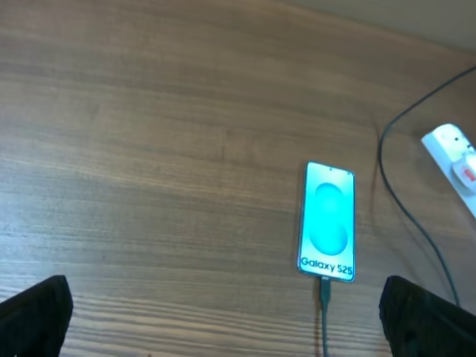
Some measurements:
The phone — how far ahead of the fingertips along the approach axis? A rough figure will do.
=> About 11 inches
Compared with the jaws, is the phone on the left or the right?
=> Right
